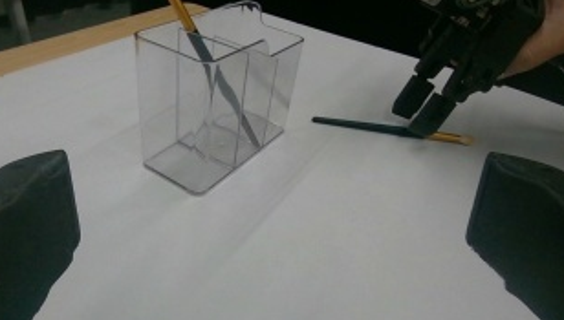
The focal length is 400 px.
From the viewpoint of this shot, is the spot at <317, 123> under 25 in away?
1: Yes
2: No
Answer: 1
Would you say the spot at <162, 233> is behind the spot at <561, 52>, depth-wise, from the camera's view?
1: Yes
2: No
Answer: 2
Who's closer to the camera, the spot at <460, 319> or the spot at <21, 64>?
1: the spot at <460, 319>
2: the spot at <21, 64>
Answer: 1
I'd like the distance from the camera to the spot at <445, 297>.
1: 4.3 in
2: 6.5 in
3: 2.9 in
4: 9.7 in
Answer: 4
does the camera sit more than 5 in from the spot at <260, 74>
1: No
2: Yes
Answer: 2
